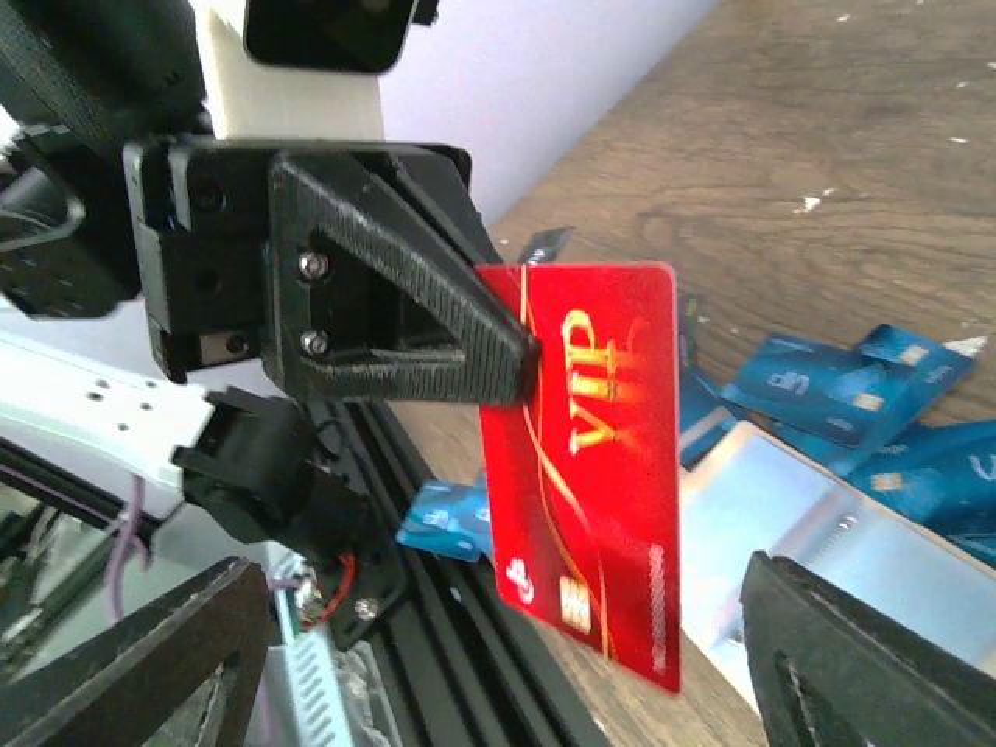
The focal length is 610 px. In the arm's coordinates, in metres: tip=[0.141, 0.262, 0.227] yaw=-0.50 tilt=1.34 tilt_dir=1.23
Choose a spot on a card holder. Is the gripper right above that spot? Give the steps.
Card holder: at (827, 539)
Going straight down, the gripper lands at: (637, 693)
Error right in the image ≈ 0.038 m
Error up in the image ≈ 0.106 m
Image right, in the arm's axes = (cos(yaw), sin(yaw)) = (cos(-0.50), sin(-0.50)) = (0.878, -0.479)
Image up, in the arm's axes = (-sin(yaw), cos(yaw)) = (0.479, 0.878)
Move = error right × image right + error up × image up = 0.038 × (0.878, -0.479) + 0.106 × (0.479, 0.878) = (0.084, 0.075) m
Target = tip + move = (0.141, 0.262) + (0.084, 0.075) = (0.225, 0.337) m
Length of the move = √(0.084² + 0.075²) = 0.113 m
Lined up (within 0.02 m)? 0.113 ≥ 0.02, so no
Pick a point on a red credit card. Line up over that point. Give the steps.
Red credit card: at (598, 466)
Going straight down, the gripper lands at: (637, 693)
Error right in the image ≈ 0.014 m, after correcting for the viewing angle (in raw pixels, the point is left of the landing spot)
Error up in the image ≈ 0.029 m
Image right, in the arm's axes = (cos(yaw), sin(yaw)) = (cos(-0.50), sin(-0.50)) = (0.878, -0.479)
Image up, in the arm's axes = (-sin(yaw), cos(yaw)) = (0.479, 0.878)
Move = error right × image right + error up × image up = 0.014 × (0.878, -0.479) + 0.029 × (0.479, 0.878) = (0.026, 0.019) m
Target = tip + move = (0.141, 0.262) + (0.026, 0.019) = (0.167, 0.281) m
Length of the move = √(0.026² + 0.019²) = 0.032 m
Lined up before the move (within 0.02 m)? 0.032 ≥ 0.02, so no
